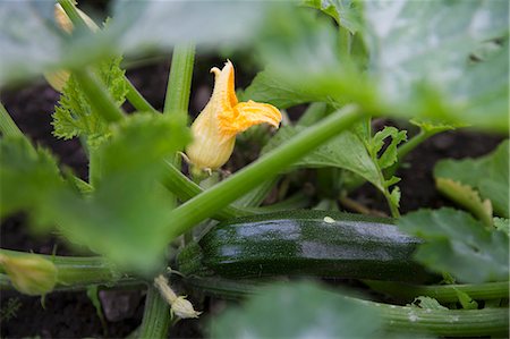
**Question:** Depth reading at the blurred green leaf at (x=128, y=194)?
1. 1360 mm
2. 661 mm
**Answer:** 2

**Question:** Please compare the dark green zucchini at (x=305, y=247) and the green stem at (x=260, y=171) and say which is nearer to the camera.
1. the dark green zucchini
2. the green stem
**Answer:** 2

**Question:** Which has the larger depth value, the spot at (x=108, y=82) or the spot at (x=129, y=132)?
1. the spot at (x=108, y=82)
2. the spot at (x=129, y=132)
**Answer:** 1

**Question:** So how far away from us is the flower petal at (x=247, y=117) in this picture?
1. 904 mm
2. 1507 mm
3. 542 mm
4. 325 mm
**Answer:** 1

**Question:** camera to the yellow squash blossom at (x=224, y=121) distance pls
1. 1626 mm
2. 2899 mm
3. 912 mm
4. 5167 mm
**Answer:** 3

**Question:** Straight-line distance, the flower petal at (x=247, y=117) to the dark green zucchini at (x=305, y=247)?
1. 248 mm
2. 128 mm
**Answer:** 2

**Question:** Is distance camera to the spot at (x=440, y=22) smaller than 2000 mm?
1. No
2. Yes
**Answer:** 2

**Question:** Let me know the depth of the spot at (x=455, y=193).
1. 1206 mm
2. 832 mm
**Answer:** 1

